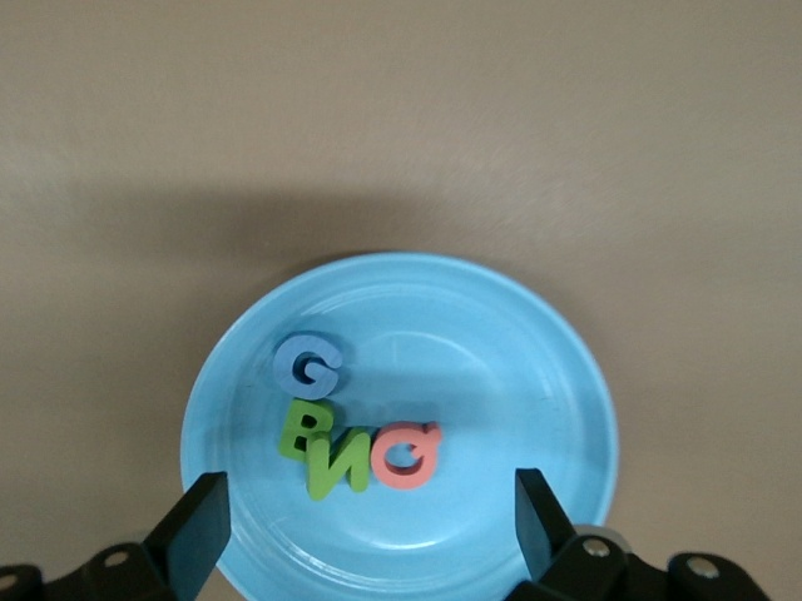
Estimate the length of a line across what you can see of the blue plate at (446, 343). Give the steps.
Actual span: about 19.2 cm
Edges: (183, 426), (614, 426)
Span in the image = 614 - 183 = 431 px
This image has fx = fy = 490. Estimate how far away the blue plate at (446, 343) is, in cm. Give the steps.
Distance = focal length * actual span / span in the image = 490 * 19.2 / 431 = 21.8 cm
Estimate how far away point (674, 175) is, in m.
0.221
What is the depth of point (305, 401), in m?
0.227
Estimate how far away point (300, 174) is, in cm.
21.7
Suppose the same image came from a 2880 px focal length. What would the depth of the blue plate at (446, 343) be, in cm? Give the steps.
Distance = focal length * actual span / span in the image = 2880 * 19.2 / 431 = 128.3 cm
